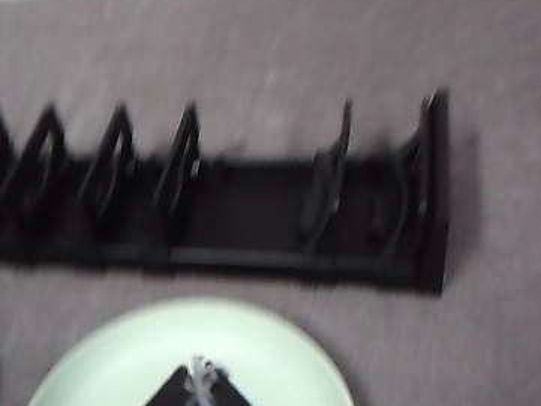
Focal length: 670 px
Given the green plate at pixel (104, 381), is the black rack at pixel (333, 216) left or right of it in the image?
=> Right.
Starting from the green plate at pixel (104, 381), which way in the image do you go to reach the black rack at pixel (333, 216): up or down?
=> Up.
